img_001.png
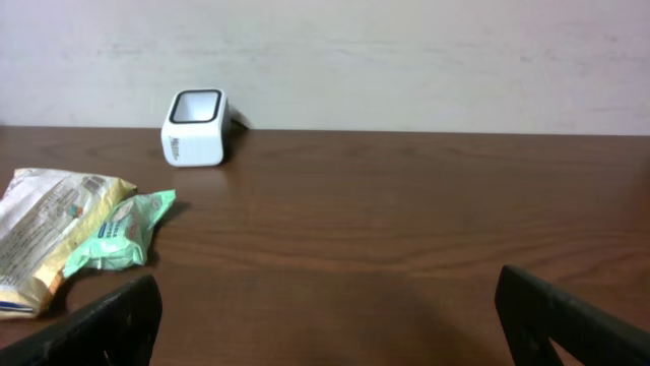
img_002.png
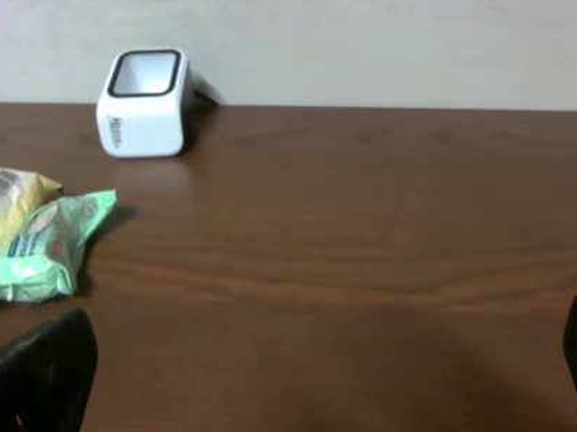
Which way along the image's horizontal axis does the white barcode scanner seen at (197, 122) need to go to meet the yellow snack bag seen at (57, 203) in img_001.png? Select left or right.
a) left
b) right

a

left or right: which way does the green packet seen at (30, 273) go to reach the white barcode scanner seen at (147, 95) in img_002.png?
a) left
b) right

b

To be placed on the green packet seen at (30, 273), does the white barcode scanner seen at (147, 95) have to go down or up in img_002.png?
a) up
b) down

b

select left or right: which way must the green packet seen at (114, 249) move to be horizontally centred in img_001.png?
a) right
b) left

a

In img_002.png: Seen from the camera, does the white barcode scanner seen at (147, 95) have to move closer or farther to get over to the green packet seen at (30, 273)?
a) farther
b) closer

b

